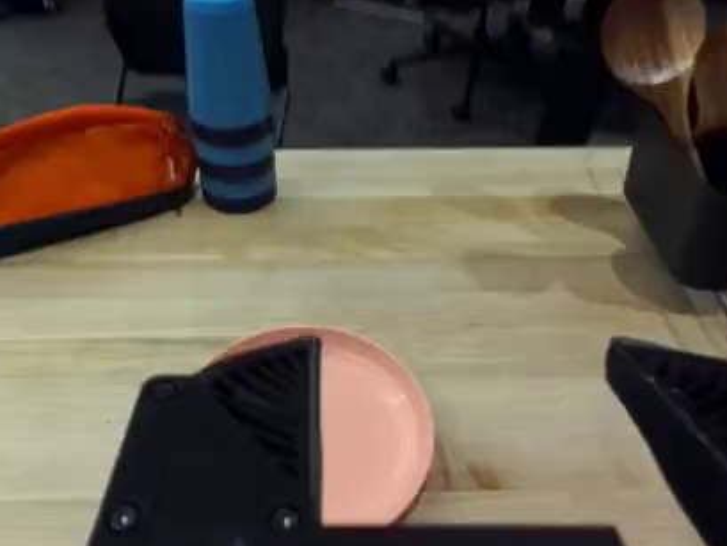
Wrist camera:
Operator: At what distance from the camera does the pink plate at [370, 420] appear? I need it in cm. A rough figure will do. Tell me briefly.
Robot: Relative to the camera, the pink plate at [370, 420] sits at a depth of 46 cm.
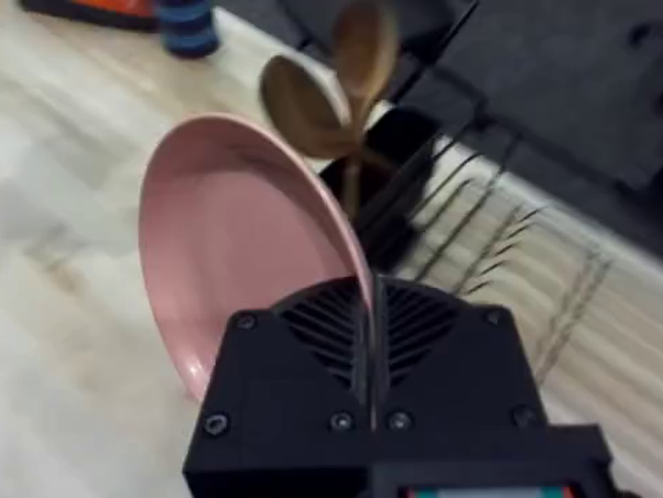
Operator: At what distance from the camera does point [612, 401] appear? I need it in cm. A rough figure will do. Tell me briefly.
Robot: Relative to the camera, point [612, 401] sits at a depth of 45 cm.
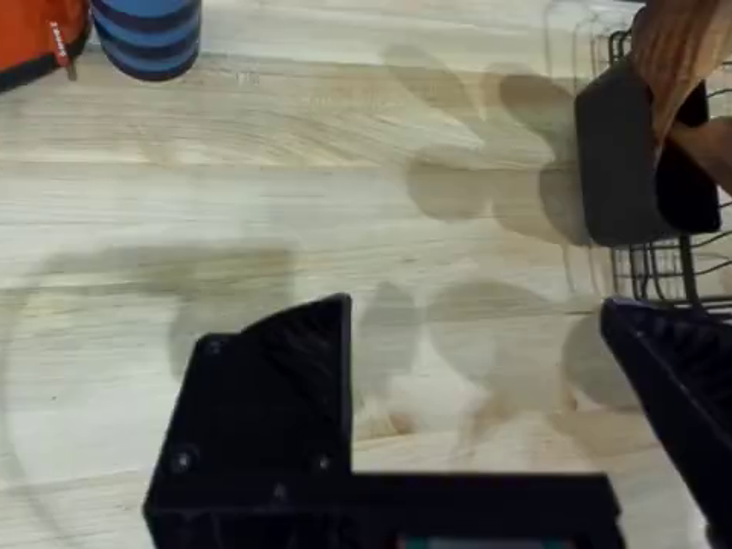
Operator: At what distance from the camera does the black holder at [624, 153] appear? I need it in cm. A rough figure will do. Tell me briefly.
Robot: Relative to the camera, the black holder at [624, 153] sits at a depth of 45 cm.
